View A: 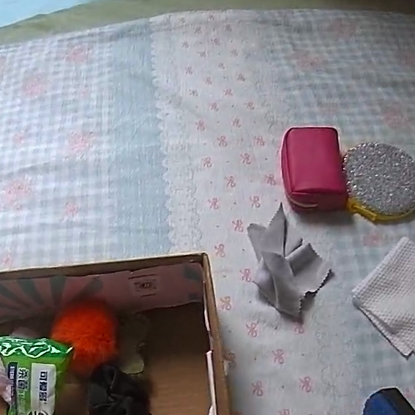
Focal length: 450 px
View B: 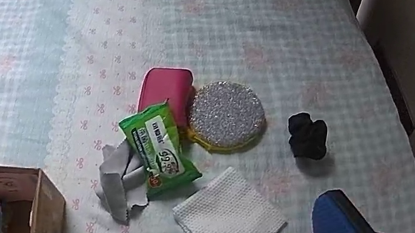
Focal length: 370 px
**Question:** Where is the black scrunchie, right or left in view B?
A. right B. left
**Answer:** A

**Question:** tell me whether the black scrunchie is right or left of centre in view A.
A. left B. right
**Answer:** A

